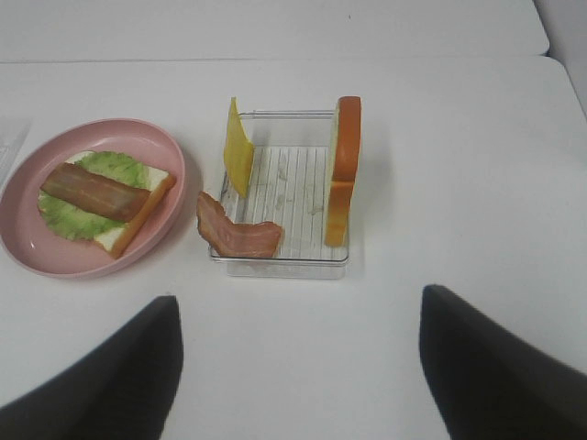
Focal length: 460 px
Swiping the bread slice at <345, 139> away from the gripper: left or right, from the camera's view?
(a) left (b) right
(b) right
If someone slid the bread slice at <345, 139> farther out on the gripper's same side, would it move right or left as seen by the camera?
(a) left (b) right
(b) right
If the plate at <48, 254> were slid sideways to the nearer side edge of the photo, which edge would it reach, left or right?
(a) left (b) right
(a) left
